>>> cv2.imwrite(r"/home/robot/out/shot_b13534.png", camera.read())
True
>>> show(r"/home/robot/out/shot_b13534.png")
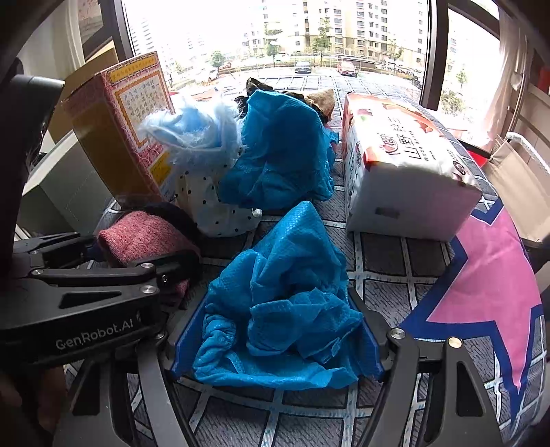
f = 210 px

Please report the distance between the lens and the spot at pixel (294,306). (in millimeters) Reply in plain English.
About 77 millimetres from the camera.
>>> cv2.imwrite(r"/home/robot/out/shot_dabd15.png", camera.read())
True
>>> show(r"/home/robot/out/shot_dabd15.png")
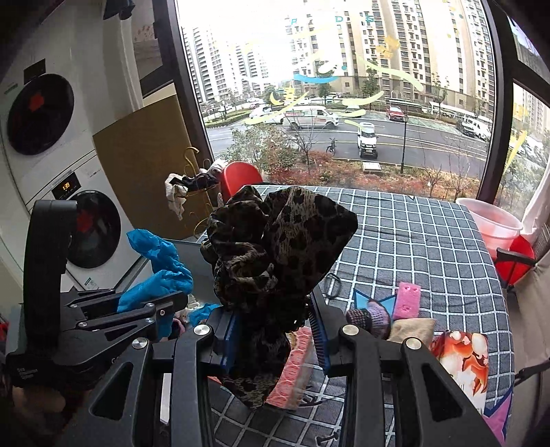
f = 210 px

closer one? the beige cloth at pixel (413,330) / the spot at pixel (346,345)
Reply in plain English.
That's the spot at pixel (346,345).
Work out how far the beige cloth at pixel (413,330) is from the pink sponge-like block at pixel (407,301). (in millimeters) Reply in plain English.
Best guess: 82 millimetres.
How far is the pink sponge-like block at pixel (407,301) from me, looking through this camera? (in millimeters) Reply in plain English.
About 287 millimetres.
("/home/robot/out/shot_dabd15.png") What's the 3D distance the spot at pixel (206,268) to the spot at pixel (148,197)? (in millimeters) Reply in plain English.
Somewhere around 1082 millimetres.
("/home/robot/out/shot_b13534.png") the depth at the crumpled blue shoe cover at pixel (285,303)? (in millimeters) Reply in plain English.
Somewhere near 77 millimetres.
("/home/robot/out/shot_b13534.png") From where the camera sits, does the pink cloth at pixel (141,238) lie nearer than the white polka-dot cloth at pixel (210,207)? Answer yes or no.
yes
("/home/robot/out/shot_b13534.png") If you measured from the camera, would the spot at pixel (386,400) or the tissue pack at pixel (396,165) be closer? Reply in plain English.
The spot at pixel (386,400) is nearer the lens.
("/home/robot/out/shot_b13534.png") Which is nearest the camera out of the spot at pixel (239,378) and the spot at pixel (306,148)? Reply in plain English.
the spot at pixel (239,378)
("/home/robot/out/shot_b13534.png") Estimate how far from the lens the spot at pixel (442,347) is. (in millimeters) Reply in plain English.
Looks like 61 millimetres.
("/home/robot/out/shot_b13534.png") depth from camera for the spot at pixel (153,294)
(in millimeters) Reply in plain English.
Maybe 71 millimetres.
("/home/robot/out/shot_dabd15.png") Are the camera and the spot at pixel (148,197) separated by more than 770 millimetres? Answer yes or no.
yes
